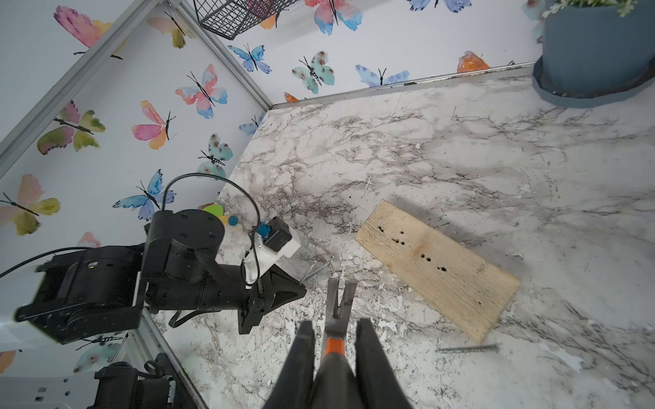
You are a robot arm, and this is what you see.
Of the spot at pixel (204, 226) and the spot at pixel (428, 186), the one in front from the camera's view is the spot at pixel (204, 226).
In the comparison between the spot at pixel (82, 182) and the spot at pixel (186, 391), the closer to the camera is the spot at pixel (186, 391).
The estimated depth of the spot at pixel (574, 297) from the camera is 0.249 meters.
The estimated depth of the spot at pixel (579, 273) from the camera is 0.255 meters.
The camera sees the spot at pixel (70, 58) at a depth of 0.507 meters.
Measured point to point, the spot at pixel (204, 226) and the spot at pixel (186, 391) are 0.411 meters apart.
